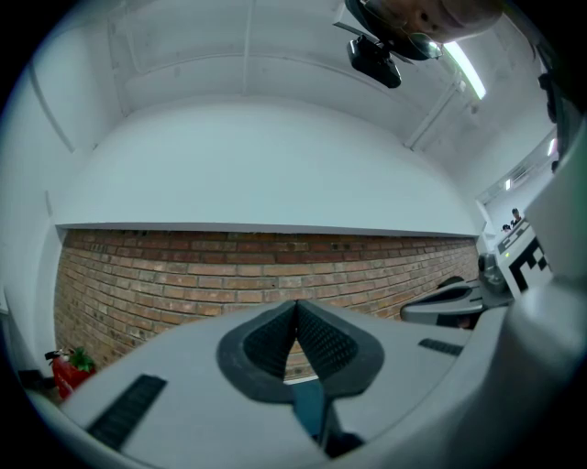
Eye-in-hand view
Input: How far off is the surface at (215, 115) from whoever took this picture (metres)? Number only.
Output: 0.821
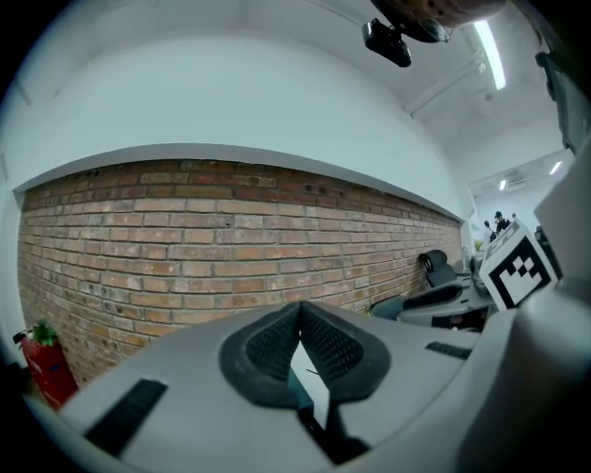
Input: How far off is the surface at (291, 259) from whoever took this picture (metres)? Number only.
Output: 0.558
